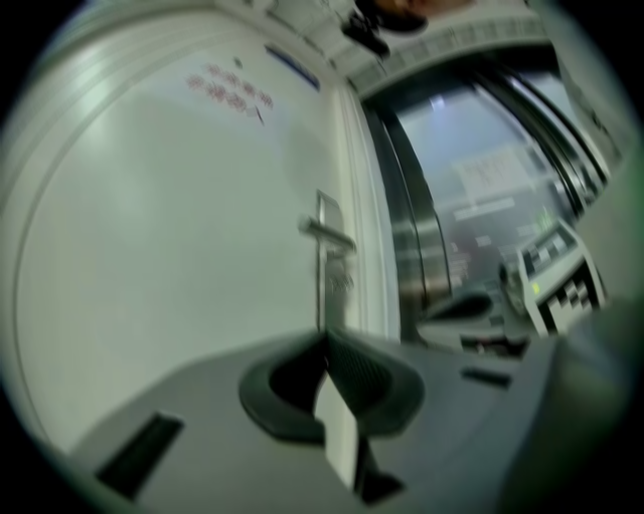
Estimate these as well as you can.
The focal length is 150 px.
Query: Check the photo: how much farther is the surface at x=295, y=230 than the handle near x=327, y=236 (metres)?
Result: 0.044 m
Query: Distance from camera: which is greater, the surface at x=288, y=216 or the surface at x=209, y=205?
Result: the surface at x=288, y=216
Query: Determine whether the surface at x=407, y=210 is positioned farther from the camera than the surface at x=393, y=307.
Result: yes
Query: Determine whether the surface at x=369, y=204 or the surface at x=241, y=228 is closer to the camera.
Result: the surface at x=241, y=228
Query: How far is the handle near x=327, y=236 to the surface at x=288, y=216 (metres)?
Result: 0.084 m
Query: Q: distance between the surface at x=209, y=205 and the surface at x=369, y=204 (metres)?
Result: 0.375 m
